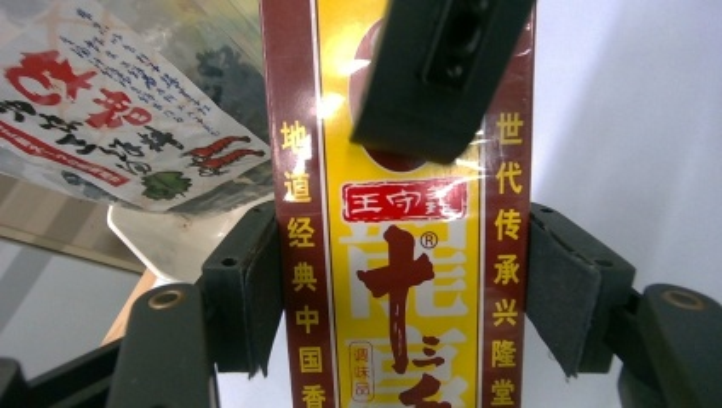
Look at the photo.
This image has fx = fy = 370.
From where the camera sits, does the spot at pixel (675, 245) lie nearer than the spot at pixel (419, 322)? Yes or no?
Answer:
no
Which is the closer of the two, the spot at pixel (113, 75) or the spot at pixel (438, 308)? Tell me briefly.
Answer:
The spot at pixel (438, 308), it seems.
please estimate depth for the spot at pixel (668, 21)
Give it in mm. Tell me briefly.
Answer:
About 202 mm from the camera.
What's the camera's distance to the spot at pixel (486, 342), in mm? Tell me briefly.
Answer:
Looks like 81 mm.
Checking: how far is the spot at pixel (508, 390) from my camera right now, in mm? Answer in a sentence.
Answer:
The spot at pixel (508, 390) sits about 83 mm away.
